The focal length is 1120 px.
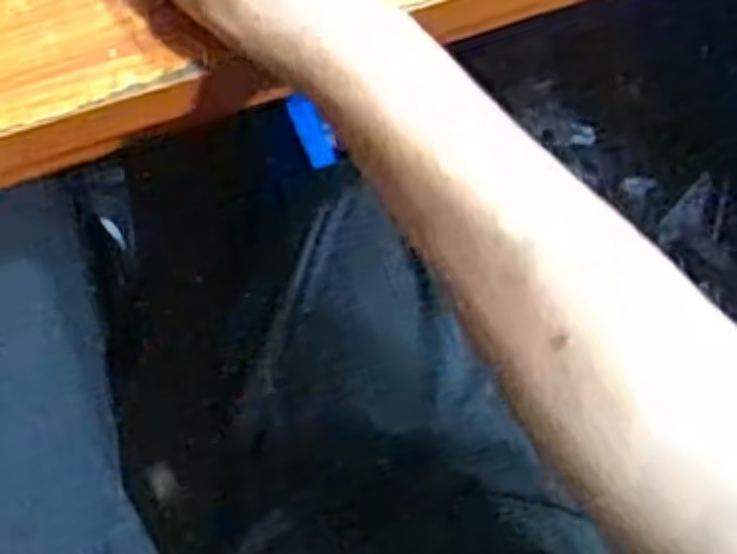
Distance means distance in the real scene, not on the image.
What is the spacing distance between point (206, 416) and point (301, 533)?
0.225ft

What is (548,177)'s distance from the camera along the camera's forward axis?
1.251ft

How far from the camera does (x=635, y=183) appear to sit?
933 mm

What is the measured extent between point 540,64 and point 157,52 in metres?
0.592

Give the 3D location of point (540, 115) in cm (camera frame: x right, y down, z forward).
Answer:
(14.3, -13.7, 96.7)

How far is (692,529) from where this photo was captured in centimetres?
34.9

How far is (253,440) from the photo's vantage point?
1.760 feet

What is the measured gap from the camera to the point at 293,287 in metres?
0.537

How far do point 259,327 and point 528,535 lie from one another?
5.90 inches

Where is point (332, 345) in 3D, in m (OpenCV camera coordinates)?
(-0.017, 0.031, 0.530)

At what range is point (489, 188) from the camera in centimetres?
36.7

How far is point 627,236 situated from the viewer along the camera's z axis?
38.1 centimetres

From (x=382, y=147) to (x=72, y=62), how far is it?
12.1 cm

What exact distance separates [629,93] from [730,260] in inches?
5.75

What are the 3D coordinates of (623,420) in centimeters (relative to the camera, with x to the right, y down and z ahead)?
(7.4, 4.1, 35.6)

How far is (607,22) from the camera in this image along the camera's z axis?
89.6cm

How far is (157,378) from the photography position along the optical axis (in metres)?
0.539
